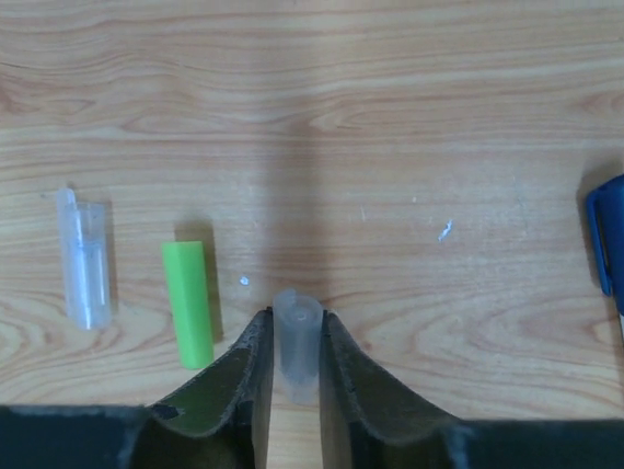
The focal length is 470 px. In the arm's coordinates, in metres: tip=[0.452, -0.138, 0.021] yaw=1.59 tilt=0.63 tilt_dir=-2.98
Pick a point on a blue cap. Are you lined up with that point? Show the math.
Blue cap: at (616, 202)
Going straight down, the gripper lands at: (297, 322)
Gap right in the picture ≈ 0.087 m
Gap up in the picture ≈ 0.041 m
Picture right, in the arm's axes = (cos(yaw), sin(yaw)) = (cos(1.59), sin(1.59)) = (-0.019, 1.000)
Picture up, in the arm's axes = (-sin(yaw), cos(yaw)) = (-1.000, -0.019)
Move = gap right · picture right + gap up · picture up = 0.087 · (-0.019, 1.000) + 0.041 · (-1.000, -0.019) = (-0.043, 0.086) m
New position = tip + move = (0.452, -0.138) + (-0.043, 0.086) = (0.409, -0.052) m
Length of the move = √((-0.043)² + 0.086²) = 0.096 m
Lined up (within 0.02 m)? 0.096 ≥ 0.02, so no
